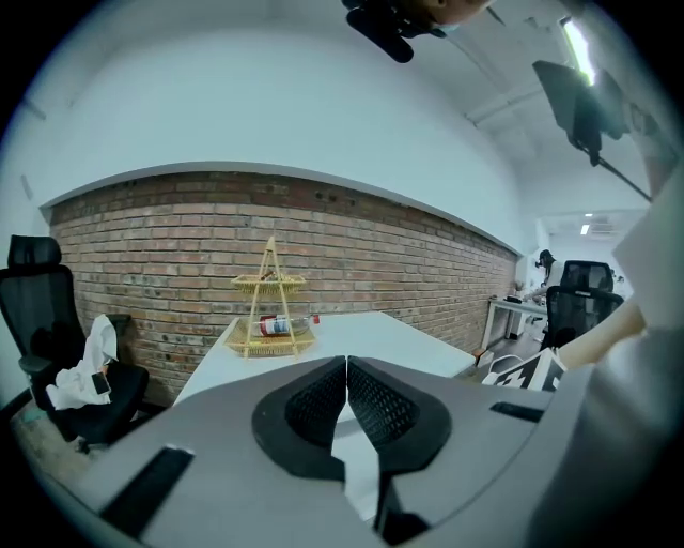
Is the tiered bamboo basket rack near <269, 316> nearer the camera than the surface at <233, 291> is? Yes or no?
Yes

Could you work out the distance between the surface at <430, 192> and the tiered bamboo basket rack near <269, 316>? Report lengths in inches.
43 inches

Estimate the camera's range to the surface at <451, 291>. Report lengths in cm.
121 centimeters

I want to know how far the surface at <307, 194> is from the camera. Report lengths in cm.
76 centimeters

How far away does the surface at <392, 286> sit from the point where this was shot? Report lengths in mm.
983 millimeters

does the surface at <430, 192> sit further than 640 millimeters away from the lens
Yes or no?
Yes

